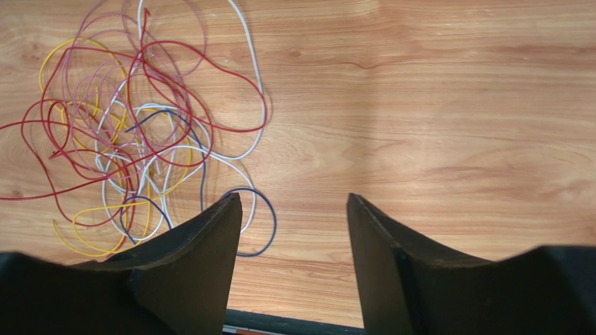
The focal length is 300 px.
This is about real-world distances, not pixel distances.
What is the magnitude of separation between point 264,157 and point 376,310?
0.200m

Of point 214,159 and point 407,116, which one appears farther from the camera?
point 214,159

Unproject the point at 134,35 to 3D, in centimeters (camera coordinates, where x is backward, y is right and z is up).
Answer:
(-28.2, -15.2, 12.5)

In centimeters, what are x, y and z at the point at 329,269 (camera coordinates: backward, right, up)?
(-29.0, 3.5, -10.0)

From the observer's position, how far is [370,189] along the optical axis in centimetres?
26.5

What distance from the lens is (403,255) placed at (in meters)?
0.073

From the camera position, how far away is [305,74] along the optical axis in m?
0.256

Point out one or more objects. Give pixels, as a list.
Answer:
- pale purple strands (92,79)

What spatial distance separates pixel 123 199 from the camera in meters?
0.323

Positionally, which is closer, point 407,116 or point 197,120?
point 407,116

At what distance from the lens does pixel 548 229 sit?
0.241m

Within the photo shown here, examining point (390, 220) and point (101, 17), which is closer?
point (390, 220)

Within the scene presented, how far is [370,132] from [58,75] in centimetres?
32.3

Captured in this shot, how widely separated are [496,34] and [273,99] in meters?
0.179

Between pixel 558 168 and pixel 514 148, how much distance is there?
0.115 feet

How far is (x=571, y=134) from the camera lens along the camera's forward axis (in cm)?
22.4

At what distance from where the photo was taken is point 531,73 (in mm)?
221

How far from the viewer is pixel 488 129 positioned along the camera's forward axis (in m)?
0.235
